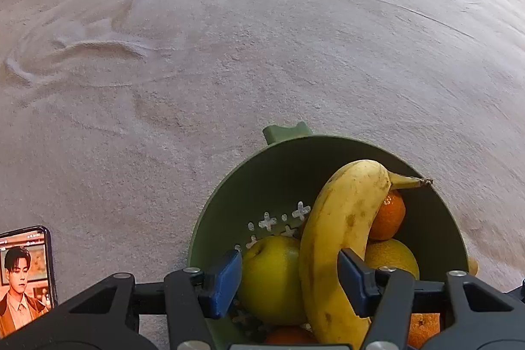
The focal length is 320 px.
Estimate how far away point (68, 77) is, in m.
0.301
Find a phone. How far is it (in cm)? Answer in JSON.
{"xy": [20, 262], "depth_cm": 19.7}
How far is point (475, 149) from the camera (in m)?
0.366
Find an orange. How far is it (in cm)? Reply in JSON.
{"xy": [388, 219], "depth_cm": 22.2}
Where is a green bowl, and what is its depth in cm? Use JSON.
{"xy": [271, 190], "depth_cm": 24.5}
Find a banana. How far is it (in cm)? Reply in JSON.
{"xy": [348, 204], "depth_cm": 18.5}
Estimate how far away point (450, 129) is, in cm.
37.2
